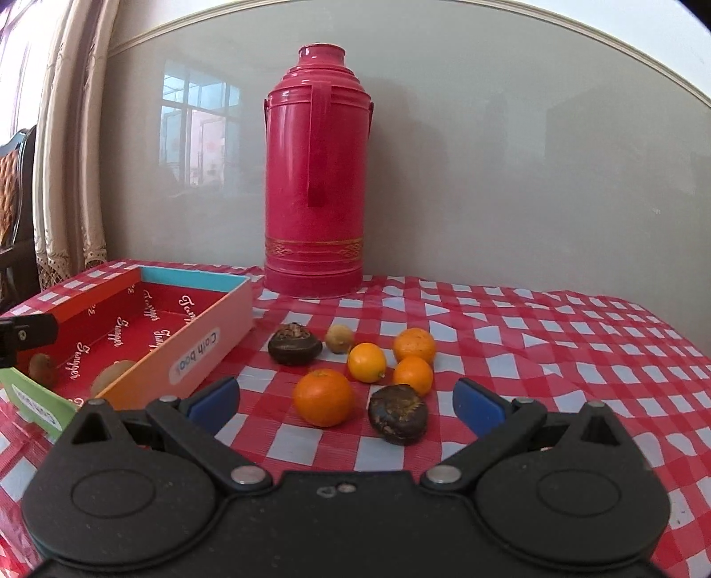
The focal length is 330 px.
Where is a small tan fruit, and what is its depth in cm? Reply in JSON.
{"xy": [339, 339], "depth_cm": 30.9}
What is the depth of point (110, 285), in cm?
31.0
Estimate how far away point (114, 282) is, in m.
0.32
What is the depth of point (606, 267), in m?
0.50
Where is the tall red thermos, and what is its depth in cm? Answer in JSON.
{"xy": [317, 178], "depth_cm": 36.9}
